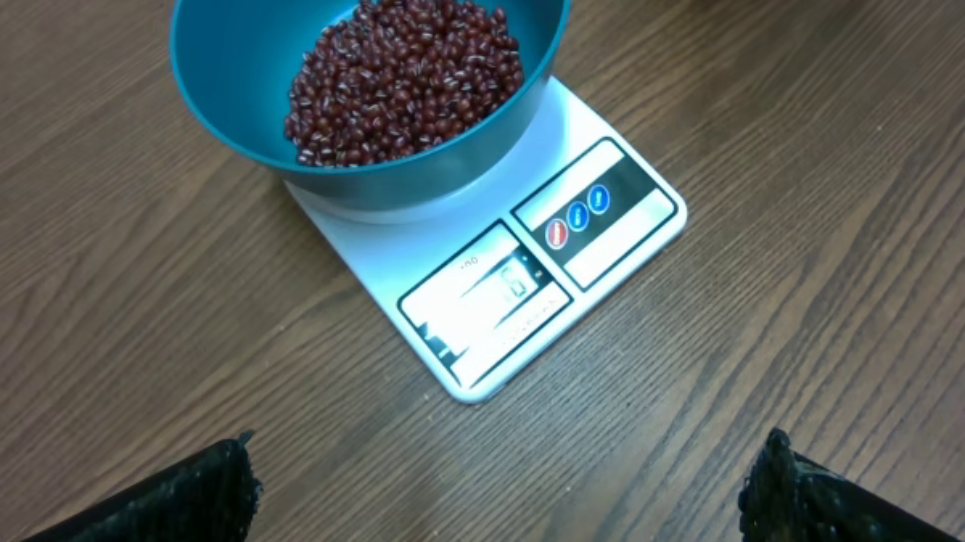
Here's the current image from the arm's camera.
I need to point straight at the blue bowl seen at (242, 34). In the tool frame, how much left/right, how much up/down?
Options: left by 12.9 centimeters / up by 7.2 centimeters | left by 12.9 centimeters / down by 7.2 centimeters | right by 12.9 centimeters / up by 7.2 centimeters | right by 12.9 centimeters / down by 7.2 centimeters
left by 12.9 centimeters / up by 7.2 centimeters

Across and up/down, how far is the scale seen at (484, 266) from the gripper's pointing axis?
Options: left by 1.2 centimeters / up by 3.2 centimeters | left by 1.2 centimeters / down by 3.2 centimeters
left by 1.2 centimeters / down by 3.2 centimeters

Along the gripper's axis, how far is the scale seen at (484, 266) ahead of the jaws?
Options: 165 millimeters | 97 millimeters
165 millimeters

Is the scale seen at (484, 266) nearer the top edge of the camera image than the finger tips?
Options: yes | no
yes

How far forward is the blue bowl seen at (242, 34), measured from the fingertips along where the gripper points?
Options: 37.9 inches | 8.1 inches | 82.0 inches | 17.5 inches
8.1 inches

